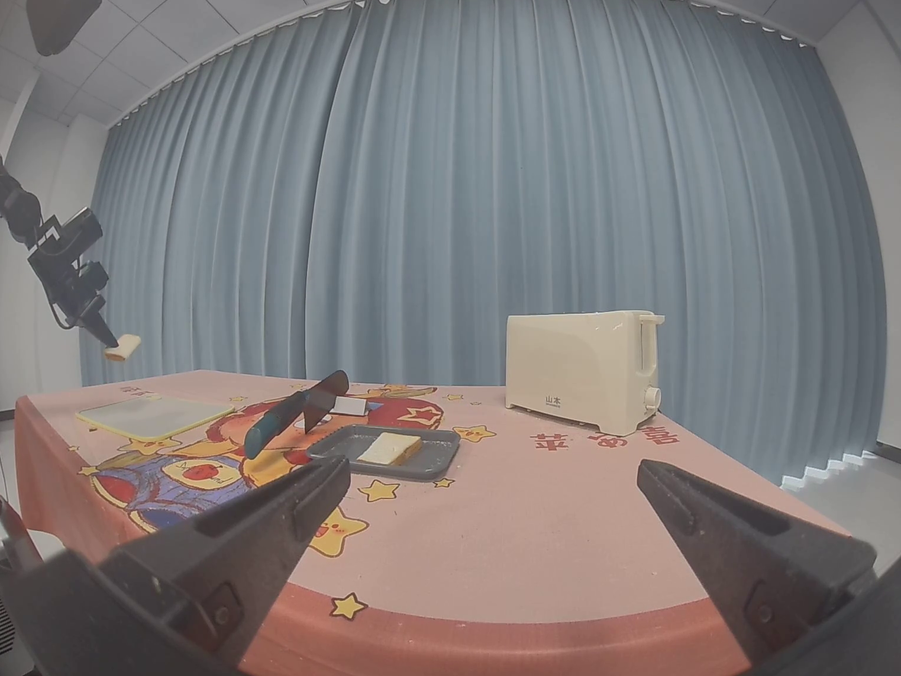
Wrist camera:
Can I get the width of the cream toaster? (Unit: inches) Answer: Around 5.9 inches, I'd say.
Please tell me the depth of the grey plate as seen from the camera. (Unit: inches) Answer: 12.1 inches from the camera.
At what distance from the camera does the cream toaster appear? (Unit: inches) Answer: The camera is 15.9 inches from the cream toaster.
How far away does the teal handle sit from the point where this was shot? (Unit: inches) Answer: Looks like 12.3 inches.
